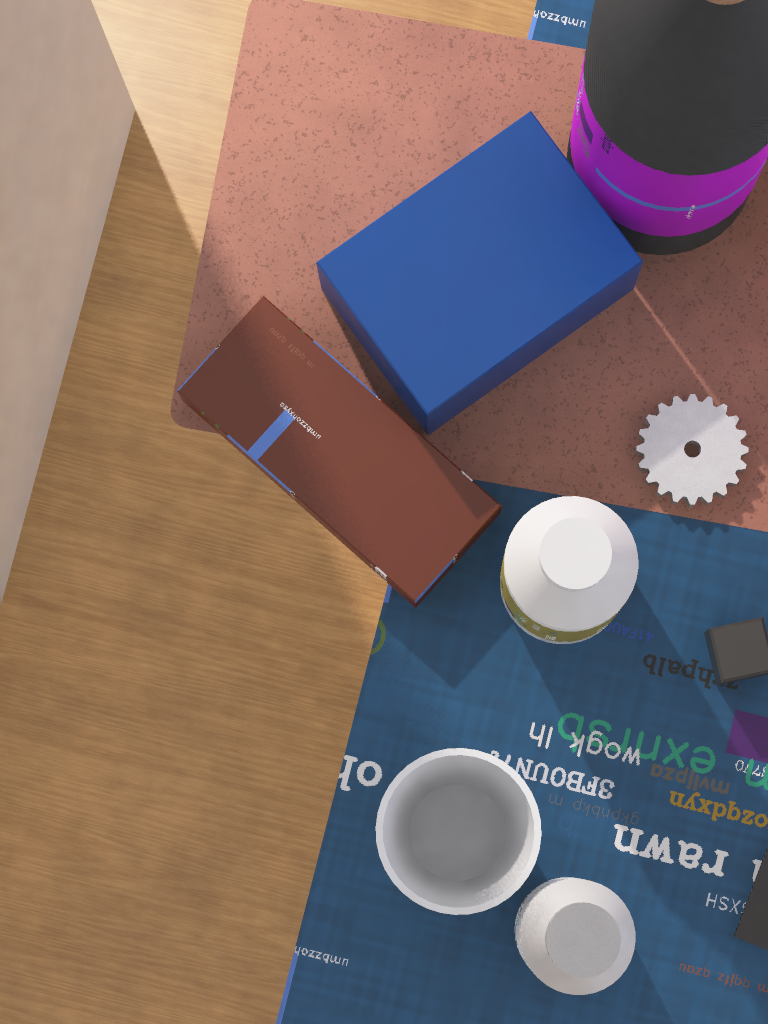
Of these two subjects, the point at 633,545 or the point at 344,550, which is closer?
the point at 633,545

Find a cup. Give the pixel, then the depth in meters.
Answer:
(458, 831), 1.273 meters

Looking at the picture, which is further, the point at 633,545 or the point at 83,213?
the point at 83,213

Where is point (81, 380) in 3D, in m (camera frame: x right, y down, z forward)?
(-0.221, -0.096, 2.049)

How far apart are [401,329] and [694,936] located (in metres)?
0.304

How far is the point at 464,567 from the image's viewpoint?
1291mm

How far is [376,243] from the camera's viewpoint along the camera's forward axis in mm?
1246

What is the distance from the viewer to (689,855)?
4.178 feet

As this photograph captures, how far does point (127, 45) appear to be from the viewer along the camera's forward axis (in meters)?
2.079

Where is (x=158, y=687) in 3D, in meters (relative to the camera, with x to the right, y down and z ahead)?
(-0.162, 0.126, 2.021)

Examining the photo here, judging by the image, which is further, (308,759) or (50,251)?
(308,759)

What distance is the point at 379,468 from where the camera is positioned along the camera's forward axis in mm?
1268

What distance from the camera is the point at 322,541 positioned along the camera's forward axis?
2.032 metres

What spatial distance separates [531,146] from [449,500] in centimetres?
16.2

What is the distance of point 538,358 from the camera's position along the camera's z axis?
1302 mm

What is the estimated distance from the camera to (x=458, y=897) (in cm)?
122.0

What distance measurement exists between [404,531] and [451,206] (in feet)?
0.482

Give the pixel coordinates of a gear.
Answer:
(686, 469)

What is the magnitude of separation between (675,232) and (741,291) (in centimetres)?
6.1
